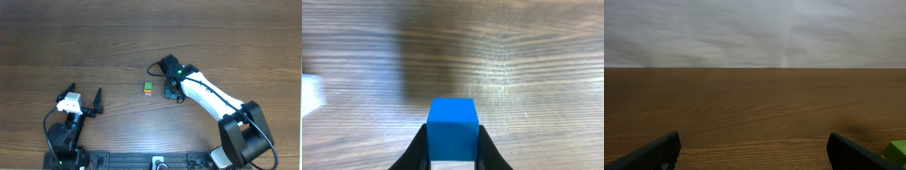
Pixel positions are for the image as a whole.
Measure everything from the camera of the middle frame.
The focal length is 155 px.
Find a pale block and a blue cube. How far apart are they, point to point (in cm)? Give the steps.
Pale block: at (311, 94), depth ≈ 11.6 cm
Blue cube: at (453, 127), depth ≈ 7.6 cm
Offset in the image plane ≈ 10.7 cm
Depth offset = 11.6 − 7.6 = 4.0 cm
Distance = √(offset in the image plane² + depth offset²) = √(10.7² + 4.0²) = 11.4 cm
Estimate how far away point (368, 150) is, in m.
0.146
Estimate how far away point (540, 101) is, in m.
0.136
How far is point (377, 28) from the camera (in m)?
0.106
